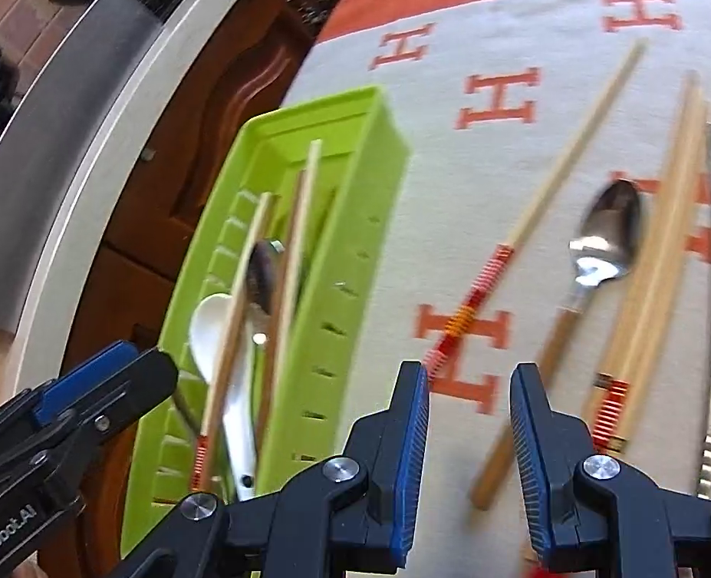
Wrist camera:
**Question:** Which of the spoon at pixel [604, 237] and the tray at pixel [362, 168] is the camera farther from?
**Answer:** the tray

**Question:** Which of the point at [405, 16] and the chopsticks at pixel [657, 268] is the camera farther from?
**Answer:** the point at [405, 16]

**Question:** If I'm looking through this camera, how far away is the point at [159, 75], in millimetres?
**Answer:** 396 millimetres

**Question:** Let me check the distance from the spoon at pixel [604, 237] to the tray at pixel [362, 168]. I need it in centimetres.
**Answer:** 12.1 centimetres

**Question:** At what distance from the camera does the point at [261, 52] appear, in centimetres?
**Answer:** 51.8 centimetres

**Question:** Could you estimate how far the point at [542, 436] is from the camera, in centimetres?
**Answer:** 8.6 centimetres

